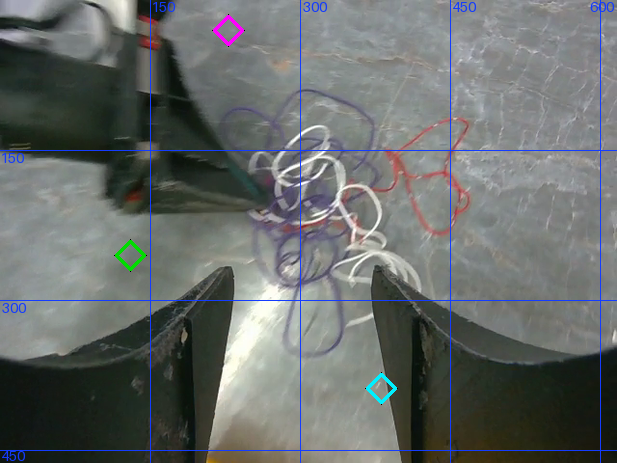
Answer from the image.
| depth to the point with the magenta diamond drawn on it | 34.4 cm. |
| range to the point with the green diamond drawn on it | 32.4 cm. |
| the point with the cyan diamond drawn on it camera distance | 27.6 cm. |
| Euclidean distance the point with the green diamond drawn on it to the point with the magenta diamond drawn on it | 22.1 cm. |
